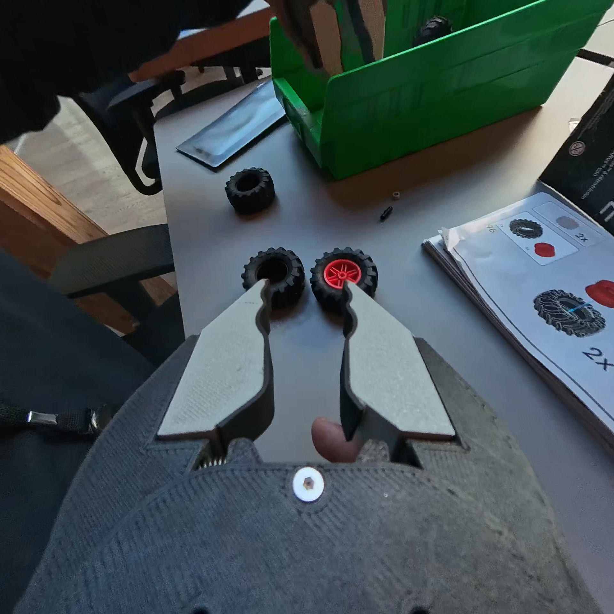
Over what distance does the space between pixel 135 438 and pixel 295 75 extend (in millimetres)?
466

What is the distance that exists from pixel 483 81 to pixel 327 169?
171 mm

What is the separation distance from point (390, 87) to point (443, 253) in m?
0.16

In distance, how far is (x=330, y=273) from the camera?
0.22 metres

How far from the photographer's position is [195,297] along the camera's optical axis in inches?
10.11

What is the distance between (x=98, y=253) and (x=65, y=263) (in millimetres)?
54

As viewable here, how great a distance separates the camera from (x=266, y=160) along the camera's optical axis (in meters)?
0.36

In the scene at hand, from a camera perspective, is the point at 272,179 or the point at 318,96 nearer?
the point at 272,179

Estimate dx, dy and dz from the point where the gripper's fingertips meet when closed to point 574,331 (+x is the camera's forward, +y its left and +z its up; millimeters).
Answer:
(21, -180, -30)

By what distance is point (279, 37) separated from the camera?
32.8 cm

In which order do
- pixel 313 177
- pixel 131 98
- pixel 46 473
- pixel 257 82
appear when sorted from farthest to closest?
pixel 131 98
pixel 257 82
pixel 313 177
pixel 46 473

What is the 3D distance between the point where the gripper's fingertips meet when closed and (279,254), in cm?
9.0

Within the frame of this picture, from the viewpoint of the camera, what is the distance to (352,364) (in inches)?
3.22

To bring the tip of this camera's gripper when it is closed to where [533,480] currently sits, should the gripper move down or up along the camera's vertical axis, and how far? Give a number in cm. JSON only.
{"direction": "down", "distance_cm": 5.1}

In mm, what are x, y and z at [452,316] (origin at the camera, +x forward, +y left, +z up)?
(203, -114, -7)

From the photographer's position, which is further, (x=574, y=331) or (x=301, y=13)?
(x=301, y=13)

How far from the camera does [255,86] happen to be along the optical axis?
47.6 centimetres

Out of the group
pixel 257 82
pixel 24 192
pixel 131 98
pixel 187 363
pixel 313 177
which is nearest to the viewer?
pixel 187 363

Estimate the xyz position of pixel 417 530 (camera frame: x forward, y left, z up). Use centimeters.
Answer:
(4.4, -1.9, -3.8)

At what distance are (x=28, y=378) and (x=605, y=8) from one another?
0.57 meters

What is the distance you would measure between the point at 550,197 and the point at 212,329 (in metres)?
0.32

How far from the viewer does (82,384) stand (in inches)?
8.72

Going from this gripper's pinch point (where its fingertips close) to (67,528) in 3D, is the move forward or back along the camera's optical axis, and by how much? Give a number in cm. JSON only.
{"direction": "back", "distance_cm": 10.6}

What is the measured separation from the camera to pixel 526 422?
0.16 meters

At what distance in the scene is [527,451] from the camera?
0.15 metres

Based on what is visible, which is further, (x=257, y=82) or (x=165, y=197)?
(x=257, y=82)

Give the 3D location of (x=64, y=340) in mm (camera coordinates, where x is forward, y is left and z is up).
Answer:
(228, 214, -29)
